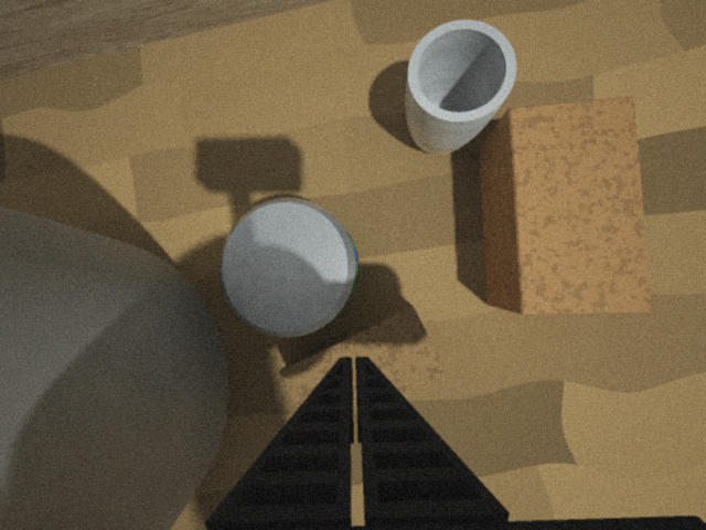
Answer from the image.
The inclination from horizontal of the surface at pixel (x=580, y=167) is 0°.
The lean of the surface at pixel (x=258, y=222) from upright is 90°.
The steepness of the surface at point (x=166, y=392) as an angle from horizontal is 83°.
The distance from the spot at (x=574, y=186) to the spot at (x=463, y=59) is 9 cm.
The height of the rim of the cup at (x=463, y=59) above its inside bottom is 5 cm.
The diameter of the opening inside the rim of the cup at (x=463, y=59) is 4 cm.
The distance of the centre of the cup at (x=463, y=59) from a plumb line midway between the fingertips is 15 cm.
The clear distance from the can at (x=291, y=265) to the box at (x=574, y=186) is 8 cm.
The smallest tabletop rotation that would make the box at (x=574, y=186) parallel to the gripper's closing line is 90°.
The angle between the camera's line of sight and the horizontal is 83°.
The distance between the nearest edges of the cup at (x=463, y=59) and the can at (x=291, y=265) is 7 cm.
